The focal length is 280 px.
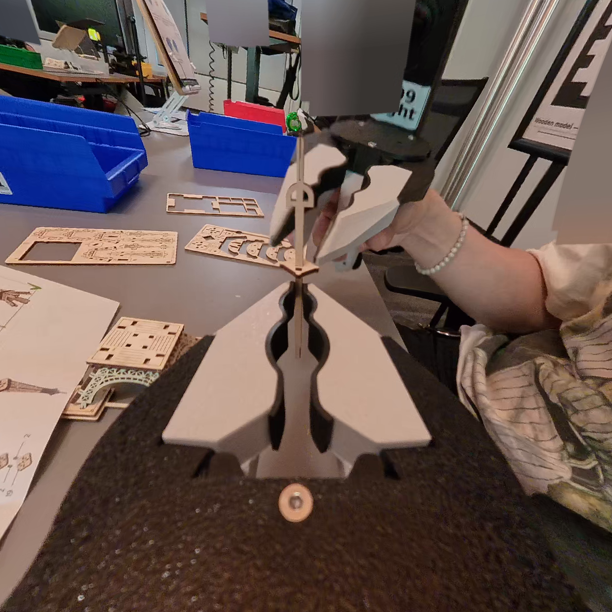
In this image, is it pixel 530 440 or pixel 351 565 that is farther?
pixel 530 440

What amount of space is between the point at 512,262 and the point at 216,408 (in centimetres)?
33.8

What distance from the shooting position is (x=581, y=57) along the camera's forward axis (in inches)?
21.48

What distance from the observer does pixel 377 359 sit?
88mm

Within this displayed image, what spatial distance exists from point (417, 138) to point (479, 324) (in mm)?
256

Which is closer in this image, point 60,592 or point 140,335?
point 60,592

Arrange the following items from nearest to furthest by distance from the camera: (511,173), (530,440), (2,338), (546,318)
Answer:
(2,338) < (530,440) < (546,318) < (511,173)

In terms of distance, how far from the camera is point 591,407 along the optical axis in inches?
7.96

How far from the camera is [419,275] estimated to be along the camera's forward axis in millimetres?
490

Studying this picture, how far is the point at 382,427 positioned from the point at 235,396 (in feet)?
0.13

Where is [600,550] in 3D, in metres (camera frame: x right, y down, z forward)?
(0.197, 0.164, 0.186)

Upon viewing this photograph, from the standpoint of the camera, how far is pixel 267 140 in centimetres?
71.1

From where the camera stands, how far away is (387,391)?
76 millimetres

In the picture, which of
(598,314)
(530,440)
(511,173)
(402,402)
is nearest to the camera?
(402,402)

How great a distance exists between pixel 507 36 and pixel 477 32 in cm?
30.4

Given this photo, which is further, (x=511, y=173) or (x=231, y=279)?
(x=511, y=173)

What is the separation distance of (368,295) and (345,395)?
0.998 feet

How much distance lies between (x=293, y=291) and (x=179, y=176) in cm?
64.0

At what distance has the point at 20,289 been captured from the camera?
0.22 m

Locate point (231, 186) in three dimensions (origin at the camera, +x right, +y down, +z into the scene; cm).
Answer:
(-17.3, -27.1, 63.5)

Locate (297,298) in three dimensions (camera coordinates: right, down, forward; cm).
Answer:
(-0.5, -0.4, 14.0)

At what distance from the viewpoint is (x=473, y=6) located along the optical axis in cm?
293.5

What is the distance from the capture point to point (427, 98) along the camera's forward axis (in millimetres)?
200
